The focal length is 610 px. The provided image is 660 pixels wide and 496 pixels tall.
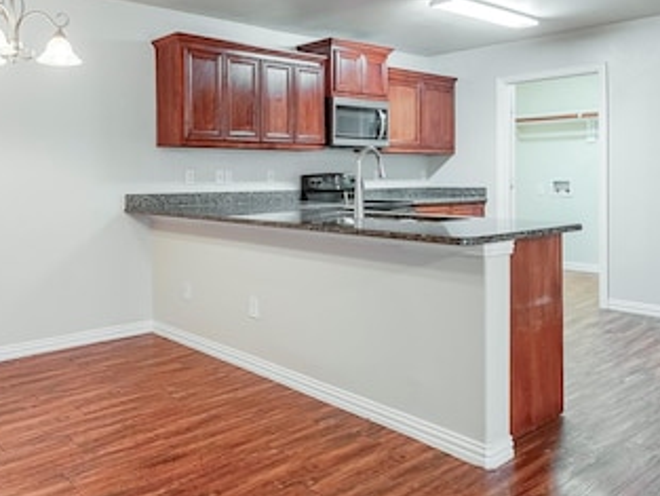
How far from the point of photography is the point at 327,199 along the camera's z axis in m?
5.81

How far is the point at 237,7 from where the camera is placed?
461 cm

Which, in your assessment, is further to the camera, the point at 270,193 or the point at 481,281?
the point at 270,193

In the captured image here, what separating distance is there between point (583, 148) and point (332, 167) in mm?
3487

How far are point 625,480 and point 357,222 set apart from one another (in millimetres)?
1496

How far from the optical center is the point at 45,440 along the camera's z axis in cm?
277

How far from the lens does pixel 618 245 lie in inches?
234

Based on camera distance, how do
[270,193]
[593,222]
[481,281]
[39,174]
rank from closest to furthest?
[481,281] < [39,174] < [270,193] < [593,222]

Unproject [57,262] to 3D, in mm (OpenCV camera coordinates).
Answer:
(-1899, 110, 4034)

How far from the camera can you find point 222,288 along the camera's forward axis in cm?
405

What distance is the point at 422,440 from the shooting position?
305 centimetres

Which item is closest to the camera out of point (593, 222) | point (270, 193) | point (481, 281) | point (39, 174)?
point (481, 281)

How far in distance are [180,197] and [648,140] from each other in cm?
394

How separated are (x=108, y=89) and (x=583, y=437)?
11.6 feet

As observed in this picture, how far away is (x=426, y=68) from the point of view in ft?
23.1

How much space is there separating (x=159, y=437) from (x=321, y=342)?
1.02 metres

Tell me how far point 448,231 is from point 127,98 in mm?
2695

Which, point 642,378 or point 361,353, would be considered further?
point 642,378

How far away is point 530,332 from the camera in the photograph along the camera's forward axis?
3185 mm

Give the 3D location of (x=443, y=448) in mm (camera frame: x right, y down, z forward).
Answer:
(465, 869, 2975)

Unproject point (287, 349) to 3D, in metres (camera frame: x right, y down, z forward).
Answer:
(-0.27, 0.58, 3.67)

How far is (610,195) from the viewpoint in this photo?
5.96 metres
